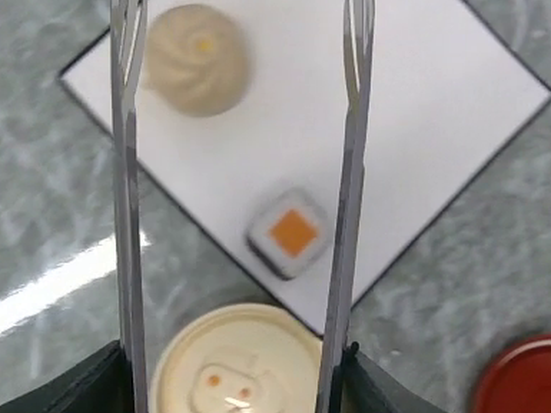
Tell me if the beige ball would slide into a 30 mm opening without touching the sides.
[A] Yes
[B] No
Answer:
B
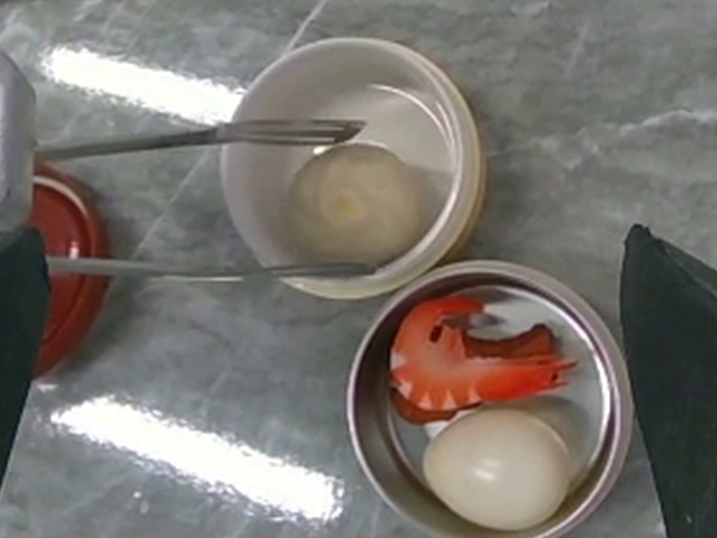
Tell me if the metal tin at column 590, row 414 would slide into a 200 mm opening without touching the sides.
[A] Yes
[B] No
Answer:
A
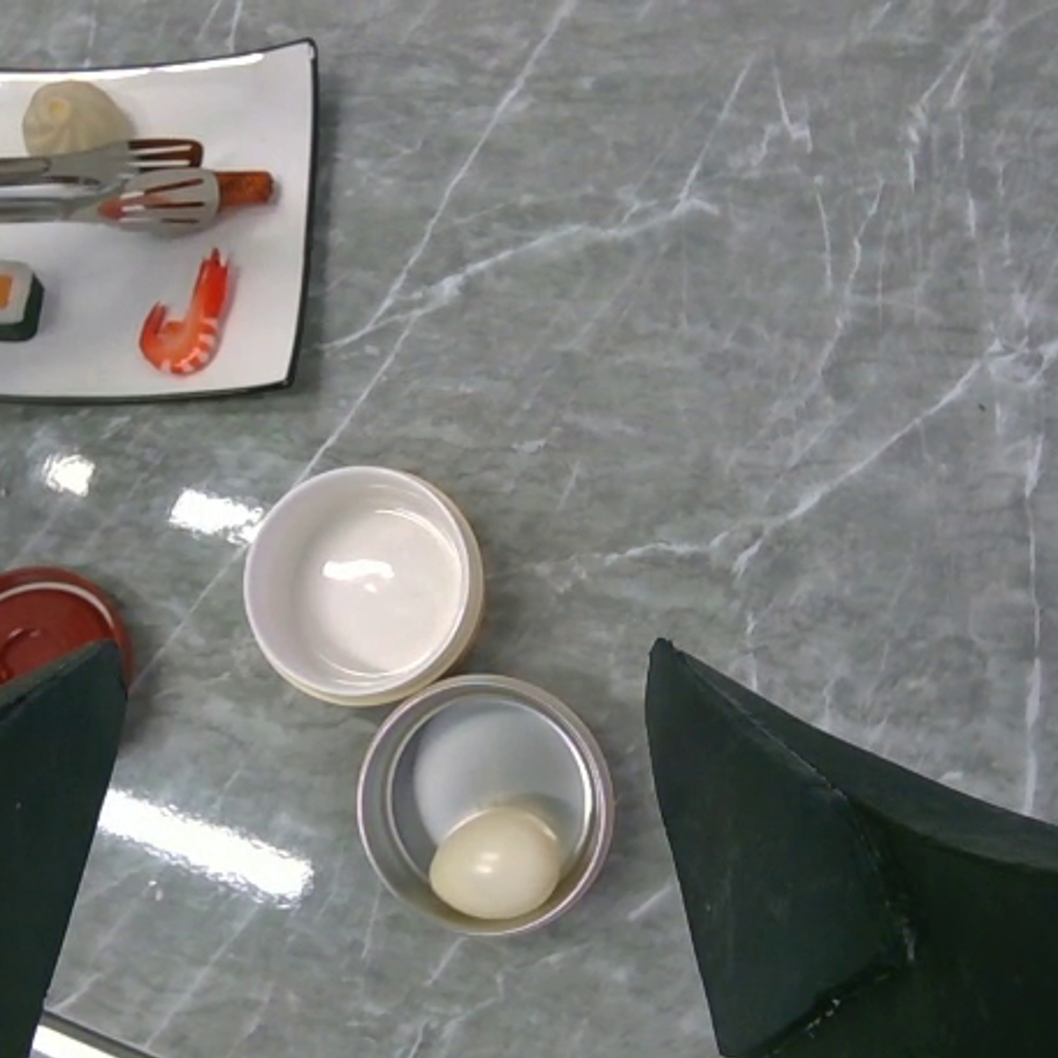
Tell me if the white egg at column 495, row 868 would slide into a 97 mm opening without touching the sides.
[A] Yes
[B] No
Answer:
A
